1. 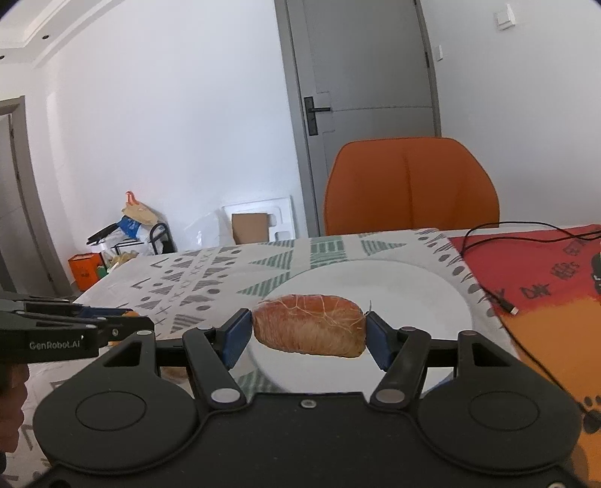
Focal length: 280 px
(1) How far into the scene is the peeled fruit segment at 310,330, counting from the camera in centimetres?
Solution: 13.0
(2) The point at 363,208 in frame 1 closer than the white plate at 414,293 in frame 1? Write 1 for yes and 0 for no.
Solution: 0
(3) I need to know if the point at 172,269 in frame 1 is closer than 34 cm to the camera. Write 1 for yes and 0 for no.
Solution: 0
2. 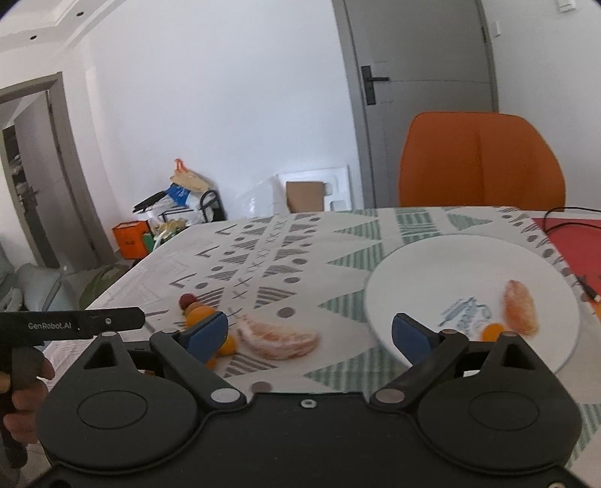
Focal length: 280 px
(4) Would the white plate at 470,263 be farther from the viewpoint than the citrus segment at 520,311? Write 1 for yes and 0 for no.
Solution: 1
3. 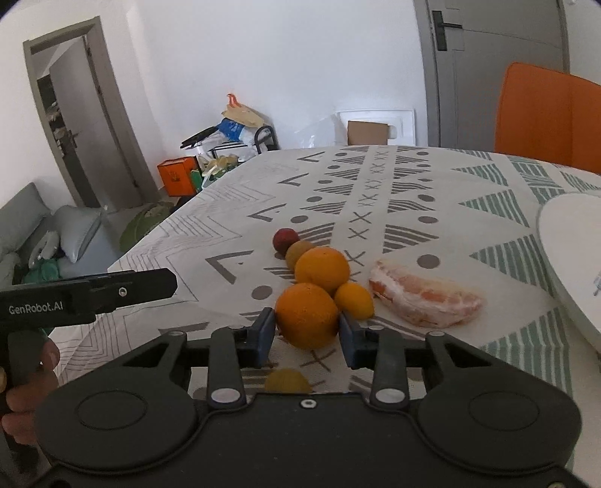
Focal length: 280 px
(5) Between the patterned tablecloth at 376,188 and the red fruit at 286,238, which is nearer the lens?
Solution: red fruit
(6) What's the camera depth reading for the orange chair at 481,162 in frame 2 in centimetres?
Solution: 61.3
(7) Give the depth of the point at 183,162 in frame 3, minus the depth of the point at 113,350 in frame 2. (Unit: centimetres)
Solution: 201.7
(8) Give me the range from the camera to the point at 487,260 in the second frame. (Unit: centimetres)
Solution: 26.4
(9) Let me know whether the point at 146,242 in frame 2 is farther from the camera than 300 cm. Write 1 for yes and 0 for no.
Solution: 0
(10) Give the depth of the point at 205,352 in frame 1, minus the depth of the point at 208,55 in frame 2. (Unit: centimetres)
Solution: -136.2
